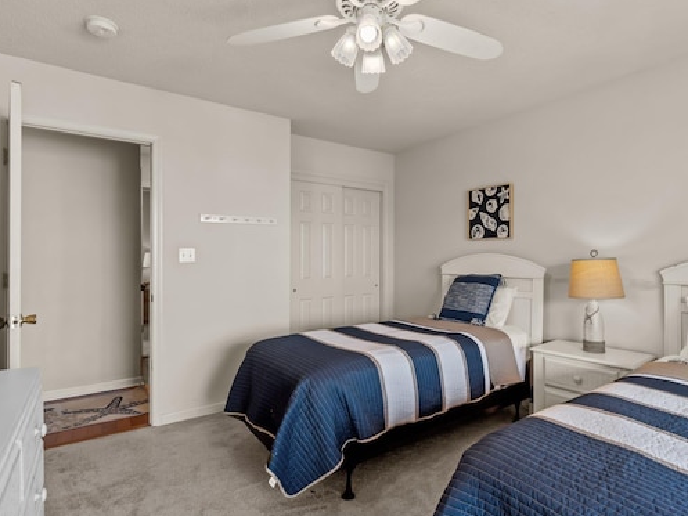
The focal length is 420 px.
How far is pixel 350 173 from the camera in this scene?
450 centimetres

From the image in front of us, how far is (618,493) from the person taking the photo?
2.99ft

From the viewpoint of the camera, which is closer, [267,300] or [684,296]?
[684,296]

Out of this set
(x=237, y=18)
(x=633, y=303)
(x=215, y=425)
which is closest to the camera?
(x=237, y=18)

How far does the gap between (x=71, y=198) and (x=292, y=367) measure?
2837mm

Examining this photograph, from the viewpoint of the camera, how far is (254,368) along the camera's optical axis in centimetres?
254

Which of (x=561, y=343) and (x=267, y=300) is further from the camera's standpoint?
(x=267, y=300)

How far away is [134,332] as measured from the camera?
417cm

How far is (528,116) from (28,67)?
3451 mm

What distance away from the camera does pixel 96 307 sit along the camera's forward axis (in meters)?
3.98

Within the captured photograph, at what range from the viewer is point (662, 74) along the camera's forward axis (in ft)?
8.17

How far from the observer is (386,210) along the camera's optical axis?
15.4 ft

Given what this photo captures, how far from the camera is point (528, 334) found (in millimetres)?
3140

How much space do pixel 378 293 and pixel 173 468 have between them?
2770 mm

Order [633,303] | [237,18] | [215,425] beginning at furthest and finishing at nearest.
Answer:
[215,425] → [633,303] → [237,18]

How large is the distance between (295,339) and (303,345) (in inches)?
6.9

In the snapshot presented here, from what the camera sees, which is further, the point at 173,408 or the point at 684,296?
the point at 173,408

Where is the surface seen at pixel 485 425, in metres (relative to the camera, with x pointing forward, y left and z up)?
(2.89, -1.01, -1.20)

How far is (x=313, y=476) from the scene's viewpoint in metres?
1.94

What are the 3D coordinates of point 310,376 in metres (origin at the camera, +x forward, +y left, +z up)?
(2.07, 0.16, -0.59)

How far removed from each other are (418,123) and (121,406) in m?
3.48

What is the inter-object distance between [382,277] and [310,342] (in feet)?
7.13

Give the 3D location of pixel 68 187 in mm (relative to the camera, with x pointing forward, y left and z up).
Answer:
(3828, 2352, 605)
